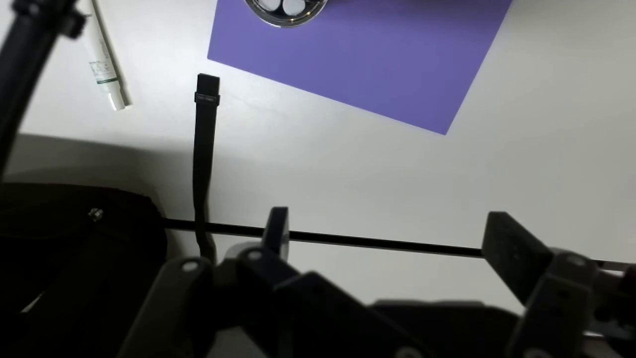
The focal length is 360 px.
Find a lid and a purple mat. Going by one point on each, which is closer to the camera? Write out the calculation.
Lid: at (288, 16), depth: about 34.5 cm
Purple mat: at (367, 64), depth: about 45.7 cm
Depths: 34.5 < 45.7
Closer to the camera: lid
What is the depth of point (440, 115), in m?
0.490
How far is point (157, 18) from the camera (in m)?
0.424
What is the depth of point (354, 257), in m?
0.591
